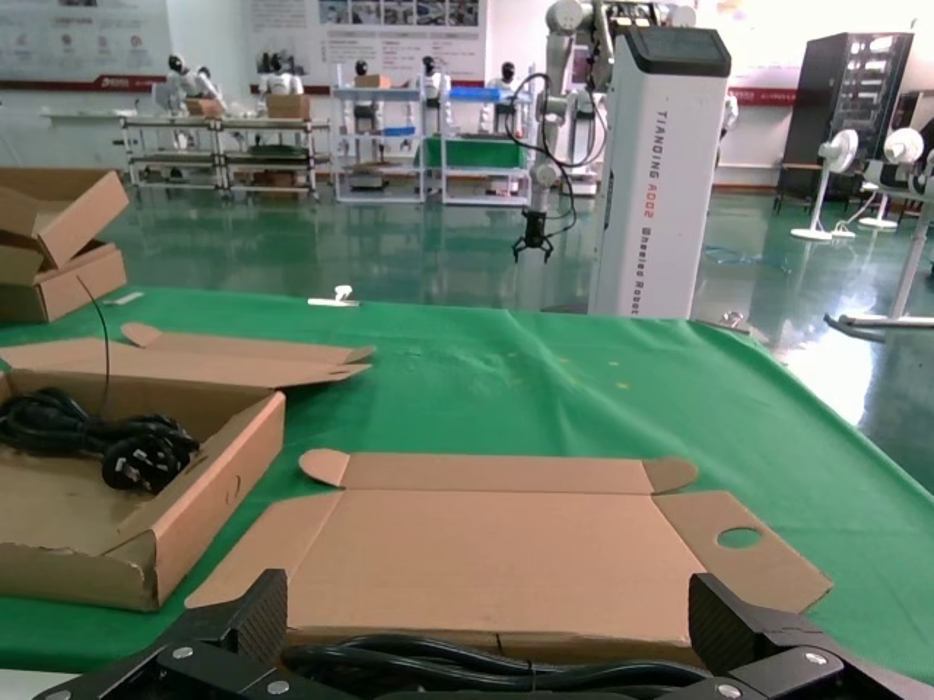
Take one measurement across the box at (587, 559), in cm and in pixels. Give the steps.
True span ~ 34.0 cm
Edges: (232, 550), (810, 565)
Span in the image = sqrt((810 - 232)**2 + (565 - 550)**2) = 578 px
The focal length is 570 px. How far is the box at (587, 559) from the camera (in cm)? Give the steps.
Distance from the camera = focal length * true span / span in the image = 570 * 34.0 / 578 = 33.5 cm
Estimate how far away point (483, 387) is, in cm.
58.3
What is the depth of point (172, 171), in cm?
576.4
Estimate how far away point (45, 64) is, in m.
5.784
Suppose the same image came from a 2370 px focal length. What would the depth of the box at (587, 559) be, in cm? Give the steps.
Distance from the camera = focal length * true span / span in the image = 2370 * 34.0 / 578 = 139.4 cm
